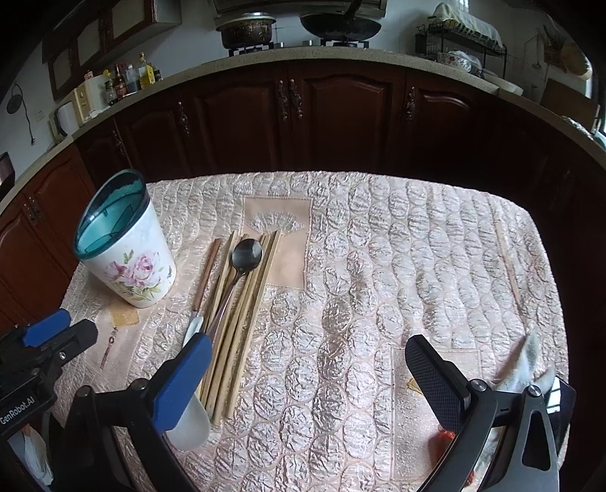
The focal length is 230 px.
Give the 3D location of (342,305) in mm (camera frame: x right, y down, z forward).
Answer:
(38, 41, 244)

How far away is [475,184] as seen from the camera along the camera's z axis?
31.70 inches

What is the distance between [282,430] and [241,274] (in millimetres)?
178

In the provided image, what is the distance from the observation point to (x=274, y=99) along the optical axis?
65.2 centimetres

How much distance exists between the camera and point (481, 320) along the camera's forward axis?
211 millimetres

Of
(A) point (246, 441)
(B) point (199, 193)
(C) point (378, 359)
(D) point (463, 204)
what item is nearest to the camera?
(A) point (246, 441)

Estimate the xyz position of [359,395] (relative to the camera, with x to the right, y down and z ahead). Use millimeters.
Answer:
(46, 113, 180)

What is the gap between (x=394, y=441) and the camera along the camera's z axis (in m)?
0.150

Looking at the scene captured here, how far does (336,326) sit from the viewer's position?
0.228 meters

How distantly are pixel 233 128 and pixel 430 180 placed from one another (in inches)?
32.44

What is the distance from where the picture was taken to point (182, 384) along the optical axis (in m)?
0.074

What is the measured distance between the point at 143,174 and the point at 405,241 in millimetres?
1177

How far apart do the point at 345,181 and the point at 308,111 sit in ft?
1.872

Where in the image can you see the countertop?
(322,50)

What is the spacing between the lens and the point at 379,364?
7.84 inches

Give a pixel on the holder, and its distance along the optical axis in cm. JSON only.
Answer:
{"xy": [125, 242], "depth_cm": 18.0}

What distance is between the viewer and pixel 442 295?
0.787ft

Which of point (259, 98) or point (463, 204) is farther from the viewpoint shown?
point (259, 98)

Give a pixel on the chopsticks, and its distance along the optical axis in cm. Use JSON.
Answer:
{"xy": [243, 303], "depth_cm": 24.6}

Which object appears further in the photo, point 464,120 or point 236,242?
point 464,120
